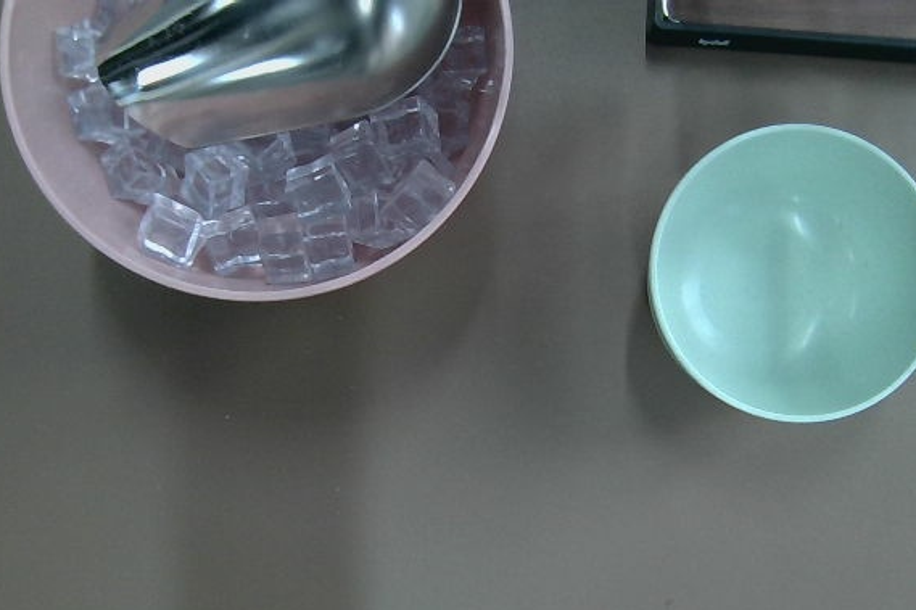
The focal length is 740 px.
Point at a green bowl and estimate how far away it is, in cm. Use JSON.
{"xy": [799, 274], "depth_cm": 38.0}
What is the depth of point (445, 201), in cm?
31.1
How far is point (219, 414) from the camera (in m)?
0.38
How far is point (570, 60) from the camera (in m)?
0.39
